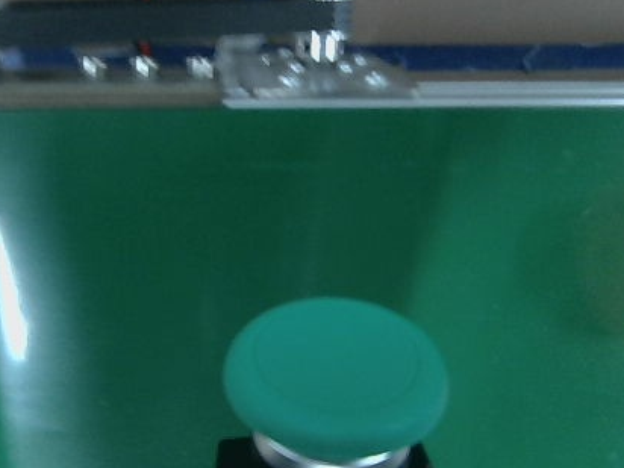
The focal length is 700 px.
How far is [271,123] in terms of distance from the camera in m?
0.184

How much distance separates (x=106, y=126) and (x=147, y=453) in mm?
109

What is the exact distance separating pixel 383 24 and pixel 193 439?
0.503 feet

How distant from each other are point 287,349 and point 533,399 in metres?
0.134

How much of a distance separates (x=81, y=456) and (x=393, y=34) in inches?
6.91

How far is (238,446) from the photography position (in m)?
0.151

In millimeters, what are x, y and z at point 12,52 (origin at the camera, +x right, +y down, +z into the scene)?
(-86, -52, 196)

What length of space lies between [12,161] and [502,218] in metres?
0.137

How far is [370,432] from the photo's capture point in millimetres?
120

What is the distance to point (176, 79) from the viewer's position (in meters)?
0.187

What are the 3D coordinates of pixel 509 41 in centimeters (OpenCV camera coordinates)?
(7.0, -6.9, 25.4)

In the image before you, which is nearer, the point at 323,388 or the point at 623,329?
the point at 323,388

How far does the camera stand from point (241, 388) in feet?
0.415

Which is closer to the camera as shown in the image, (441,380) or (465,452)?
(441,380)

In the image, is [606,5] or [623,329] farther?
[606,5]

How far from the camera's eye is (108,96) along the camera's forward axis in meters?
0.176

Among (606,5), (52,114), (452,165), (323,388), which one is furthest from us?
(606,5)

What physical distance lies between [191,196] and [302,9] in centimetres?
5.9

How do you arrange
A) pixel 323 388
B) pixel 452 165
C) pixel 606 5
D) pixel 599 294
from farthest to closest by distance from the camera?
1. pixel 606 5
2. pixel 599 294
3. pixel 452 165
4. pixel 323 388

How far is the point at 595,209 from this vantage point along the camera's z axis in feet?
0.696

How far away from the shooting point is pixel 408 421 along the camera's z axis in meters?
0.123

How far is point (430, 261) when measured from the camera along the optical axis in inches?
8.25

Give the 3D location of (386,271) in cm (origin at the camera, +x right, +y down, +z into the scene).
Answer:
(2.2, 1.1, 20.9)
